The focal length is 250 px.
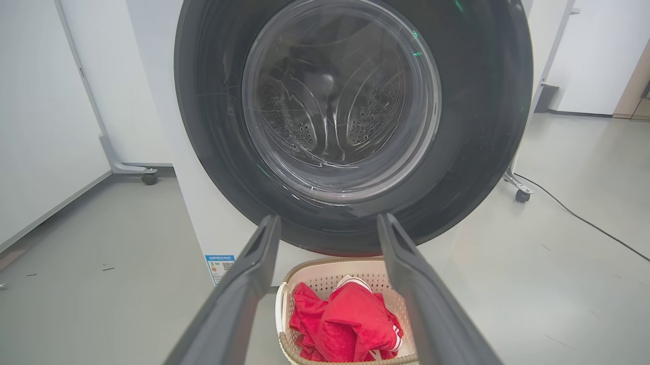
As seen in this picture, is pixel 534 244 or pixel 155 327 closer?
pixel 155 327

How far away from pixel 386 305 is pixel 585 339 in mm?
454

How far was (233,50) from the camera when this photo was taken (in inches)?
13.51

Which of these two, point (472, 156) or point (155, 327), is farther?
point (155, 327)

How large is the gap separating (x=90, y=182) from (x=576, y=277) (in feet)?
5.685

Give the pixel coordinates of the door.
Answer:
(350, 101)

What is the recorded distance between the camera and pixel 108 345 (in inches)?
19.42

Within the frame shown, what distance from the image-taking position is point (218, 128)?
0.390 meters

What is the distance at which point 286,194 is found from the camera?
0.447 meters

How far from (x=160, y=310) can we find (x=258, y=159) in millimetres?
449

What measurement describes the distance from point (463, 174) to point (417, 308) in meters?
0.327

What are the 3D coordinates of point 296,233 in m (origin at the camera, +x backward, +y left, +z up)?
(-0.439, 0.051, -0.065)

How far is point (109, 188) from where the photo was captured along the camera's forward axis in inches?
41.46

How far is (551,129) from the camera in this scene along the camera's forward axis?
2128 mm

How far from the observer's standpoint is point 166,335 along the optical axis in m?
0.520

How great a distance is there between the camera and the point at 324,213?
44.4 centimetres

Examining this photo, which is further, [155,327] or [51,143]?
[51,143]

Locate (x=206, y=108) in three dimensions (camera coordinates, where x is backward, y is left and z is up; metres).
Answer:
(-0.364, 0.178, 0.133)
